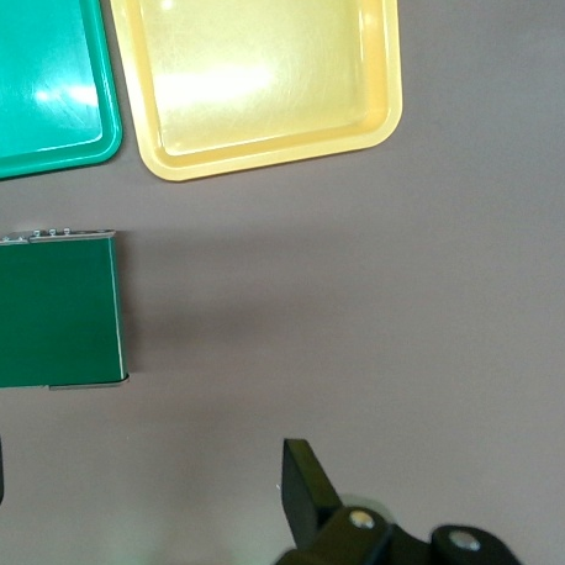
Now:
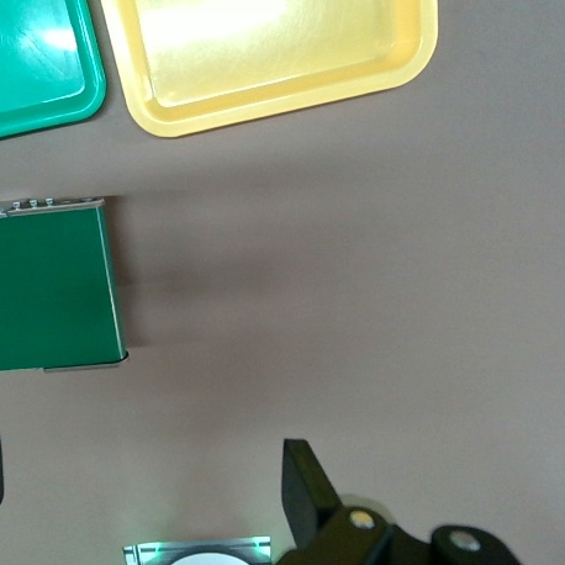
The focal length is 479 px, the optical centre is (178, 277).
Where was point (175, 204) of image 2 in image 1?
[176, 240]
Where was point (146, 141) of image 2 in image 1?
[153, 184]
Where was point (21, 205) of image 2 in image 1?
[41, 233]
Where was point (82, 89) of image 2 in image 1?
[99, 137]
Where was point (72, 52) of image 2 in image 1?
[93, 106]
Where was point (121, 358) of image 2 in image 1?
[122, 378]
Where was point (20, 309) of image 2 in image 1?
[32, 328]
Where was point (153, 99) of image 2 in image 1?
[162, 148]
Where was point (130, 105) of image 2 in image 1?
[142, 151]
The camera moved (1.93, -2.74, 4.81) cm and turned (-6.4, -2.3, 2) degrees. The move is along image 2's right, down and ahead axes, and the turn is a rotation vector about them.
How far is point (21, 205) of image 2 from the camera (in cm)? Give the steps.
In image 1: (41, 233)
Lens distortion: small
Without the rotation = (41, 233) rotated by (6.4, 2.3, -2) degrees = (57, 184)
Shift in x = 57 - 21 = 36 px
Pixels from centre = 57 - 178 = -121 px
Depth = (focal length × move right - pixels from centre × move ahead) / shift = (479 × 1.93 - (-121) × 4.81) / 36 = (924.47 - (-582.01)) / 36 = 1506.48 / 36 = 41.8 cm
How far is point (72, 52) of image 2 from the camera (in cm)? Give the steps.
In image 1: (93, 106)
Lens distortion: small
Without the rotation = (93, 106) rotated by (6.4, 2.3, -2) degrees = (102, 47)
Shift in x = 102 - 72 = 30 px
Pixels from centre = 102 - 178 = -76 px
Depth = (focal length × move right - pixels from centre × move ahead) / shift = (479 × 1.93 - (-76) × 4.81) / 30 = (924.47 - (-365.56)) / 30 = 1290.03 / 30 = 43.0 cm
